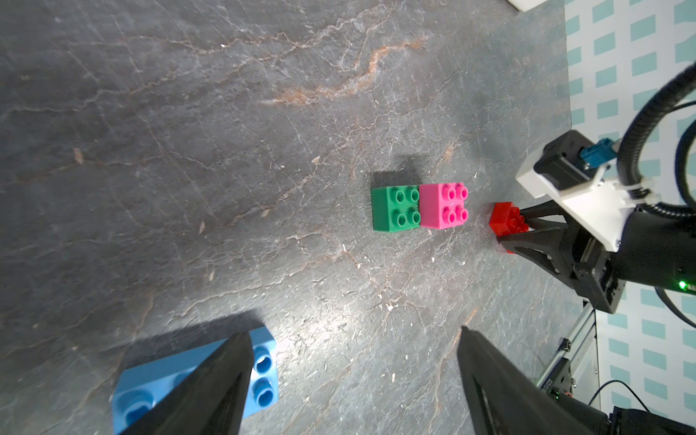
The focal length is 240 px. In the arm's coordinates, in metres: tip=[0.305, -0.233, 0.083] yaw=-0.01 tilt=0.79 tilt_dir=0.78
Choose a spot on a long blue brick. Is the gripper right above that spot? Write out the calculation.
Long blue brick: pixel (263, 367)
Where the gripper would land: (286, 304)
Offset right in the image ~ -0.020 m
Offset up in the image ~ -0.021 m
Image right, in the arm's axes = (cos(yaw), sin(yaw)) = (cos(-0.01), sin(-0.01)) = (1.000, -0.010)
Image up, in the arm's axes = (-sin(yaw), cos(yaw)) = (0.010, 1.000)
Move = offset right * image right + offset up * image up = -0.020 * (1.000, -0.010) + (-0.021) * (0.010, 1.000) = (-0.020, -0.021) m
Goal = tip + move = (0.305, -0.233) + (-0.020, -0.021) = (0.285, -0.254) m
Length of the move = sqrt((-0.020)**2 + (-0.021)**2) = 0.029 m
Lined up (within 0.02 m)? 0.029 >= 0.02, so no
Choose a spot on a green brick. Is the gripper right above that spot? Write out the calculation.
Green brick: pixel (394, 209)
Where the gripper would land: (286, 304)
Offset right in the image ~ 0.073 m
Offset up in the image ~ 0.058 m
Image right, in the arm's axes = (cos(yaw), sin(yaw)) = (cos(-0.01), sin(-0.01)) = (1.000, -0.010)
Image up, in the arm's axes = (-sin(yaw), cos(yaw)) = (0.010, 1.000)
Move = offset right * image right + offset up * image up = 0.073 * (1.000, -0.010) + 0.058 * (0.010, 1.000) = (0.074, 0.057) m
Goal = tip + move = (0.305, -0.233) + (0.074, 0.057) = (0.379, -0.176) m
Length of the move = sqrt(0.074**2 + 0.057**2) = 0.093 m
Lined up (within 0.02 m)? 0.093 >= 0.02, so no
